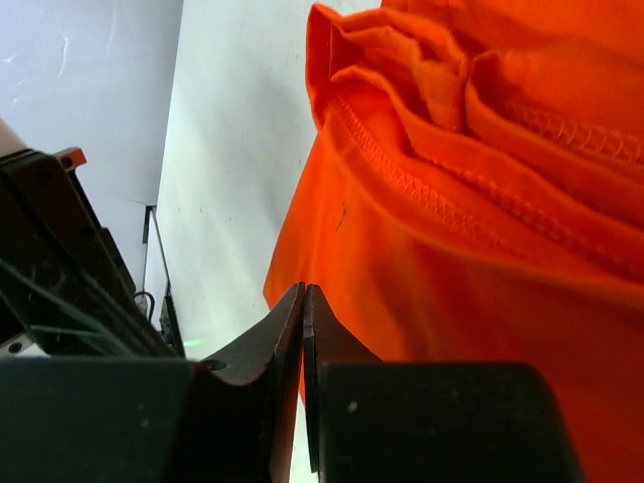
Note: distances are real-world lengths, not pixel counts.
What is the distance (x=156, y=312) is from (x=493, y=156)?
29.62 inches

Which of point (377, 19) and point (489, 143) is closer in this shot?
point (489, 143)

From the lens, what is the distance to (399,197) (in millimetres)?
126

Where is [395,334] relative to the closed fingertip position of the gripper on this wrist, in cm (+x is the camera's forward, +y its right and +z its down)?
(0.2, 3.5, 1.7)

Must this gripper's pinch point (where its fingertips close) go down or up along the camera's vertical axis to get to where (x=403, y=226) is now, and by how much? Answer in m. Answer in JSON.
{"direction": "up", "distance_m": 0.023}

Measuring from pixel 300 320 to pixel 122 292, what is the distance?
0.405 feet

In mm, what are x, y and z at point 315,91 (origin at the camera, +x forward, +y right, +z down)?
(174, -3, -69)

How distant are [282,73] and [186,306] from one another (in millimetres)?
374

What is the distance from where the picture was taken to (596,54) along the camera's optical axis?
0.097m

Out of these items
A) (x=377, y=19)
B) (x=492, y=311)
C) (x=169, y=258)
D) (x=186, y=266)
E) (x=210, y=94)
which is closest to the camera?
(x=492, y=311)

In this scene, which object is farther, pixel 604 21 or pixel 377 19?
pixel 377 19

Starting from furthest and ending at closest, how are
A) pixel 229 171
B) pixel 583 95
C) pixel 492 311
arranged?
pixel 229 171 > pixel 492 311 > pixel 583 95

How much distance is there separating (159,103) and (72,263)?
55.1 centimetres

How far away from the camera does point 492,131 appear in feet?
0.345

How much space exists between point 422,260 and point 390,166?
0.035m

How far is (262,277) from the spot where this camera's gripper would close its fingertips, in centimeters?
17.5

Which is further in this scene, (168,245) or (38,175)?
(168,245)

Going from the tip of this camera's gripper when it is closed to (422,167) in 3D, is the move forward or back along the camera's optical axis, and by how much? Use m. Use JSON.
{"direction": "back", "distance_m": 0.023}

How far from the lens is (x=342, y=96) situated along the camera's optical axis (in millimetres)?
170

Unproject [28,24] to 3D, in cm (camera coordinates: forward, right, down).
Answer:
(52.0, -39.1, -29.7)

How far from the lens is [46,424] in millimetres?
30

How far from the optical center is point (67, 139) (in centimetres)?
63.7

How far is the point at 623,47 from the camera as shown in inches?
3.70

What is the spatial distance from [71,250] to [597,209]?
0.210 metres

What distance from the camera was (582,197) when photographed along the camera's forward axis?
9.3cm

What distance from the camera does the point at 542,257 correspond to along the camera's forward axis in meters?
0.101

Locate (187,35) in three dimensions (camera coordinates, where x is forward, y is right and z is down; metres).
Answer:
(0.521, -0.180, -0.283)
